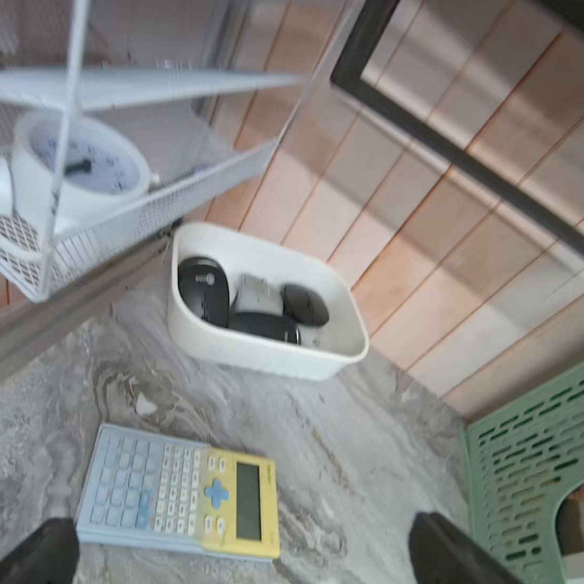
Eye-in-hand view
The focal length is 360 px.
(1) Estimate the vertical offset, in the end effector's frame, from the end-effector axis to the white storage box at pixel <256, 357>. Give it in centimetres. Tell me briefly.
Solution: Shift 11.7 cm down.
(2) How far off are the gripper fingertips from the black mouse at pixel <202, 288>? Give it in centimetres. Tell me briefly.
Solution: 30.0 cm.
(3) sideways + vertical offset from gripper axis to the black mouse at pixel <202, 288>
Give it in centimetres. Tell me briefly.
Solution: You'd move 4.3 cm left and 5.1 cm down.
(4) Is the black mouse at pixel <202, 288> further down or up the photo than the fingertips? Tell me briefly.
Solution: In the photo, the black mouse at pixel <202, 288> appears further up.
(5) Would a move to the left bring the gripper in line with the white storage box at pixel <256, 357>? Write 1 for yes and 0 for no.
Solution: 0
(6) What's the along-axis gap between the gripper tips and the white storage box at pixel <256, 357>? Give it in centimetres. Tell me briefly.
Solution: Roughly 26.9 cm.
